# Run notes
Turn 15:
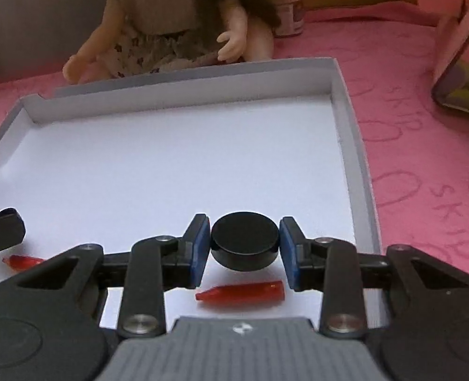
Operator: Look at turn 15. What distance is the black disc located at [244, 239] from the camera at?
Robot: About 5.6 inches.
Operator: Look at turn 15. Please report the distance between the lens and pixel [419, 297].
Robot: Approximately 2.5 inches.
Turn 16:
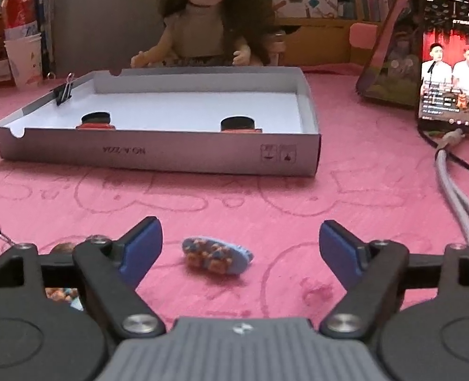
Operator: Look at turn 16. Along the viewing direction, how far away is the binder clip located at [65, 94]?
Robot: Estimated at 15.7 inches.
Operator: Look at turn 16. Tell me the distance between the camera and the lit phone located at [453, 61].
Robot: I'd say 11.9 inches.
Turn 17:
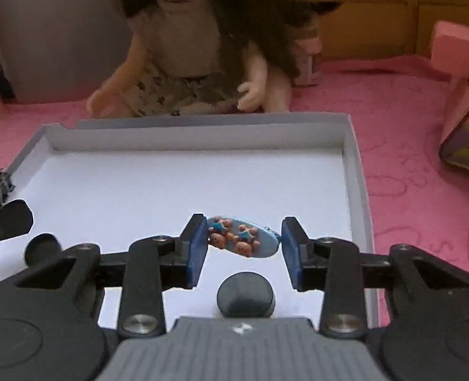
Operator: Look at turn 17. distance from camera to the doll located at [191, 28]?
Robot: The doll located at [191, 28] sits about 11.7 inches away.
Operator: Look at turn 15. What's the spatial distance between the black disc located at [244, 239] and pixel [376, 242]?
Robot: About 2.4 inches, straight-line.
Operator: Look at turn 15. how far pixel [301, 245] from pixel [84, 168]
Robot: That's roughly 8.5 inches.
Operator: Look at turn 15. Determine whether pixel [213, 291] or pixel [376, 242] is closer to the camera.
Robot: Pixel [376, 242], it seems.
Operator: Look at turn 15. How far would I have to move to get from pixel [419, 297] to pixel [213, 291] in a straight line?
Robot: The distance is about 5.1 inches.
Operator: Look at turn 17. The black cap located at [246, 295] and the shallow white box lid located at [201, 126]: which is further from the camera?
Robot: the shallow white box lid
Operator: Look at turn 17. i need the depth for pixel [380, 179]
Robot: It's about 10.1 inches away.
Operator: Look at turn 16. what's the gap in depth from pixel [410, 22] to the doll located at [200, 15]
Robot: 5.1 inches farther.
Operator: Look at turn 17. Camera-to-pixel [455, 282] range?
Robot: Its depth is about 2.7 inches.
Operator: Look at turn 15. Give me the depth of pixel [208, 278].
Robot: Looks like 7.6 inches.
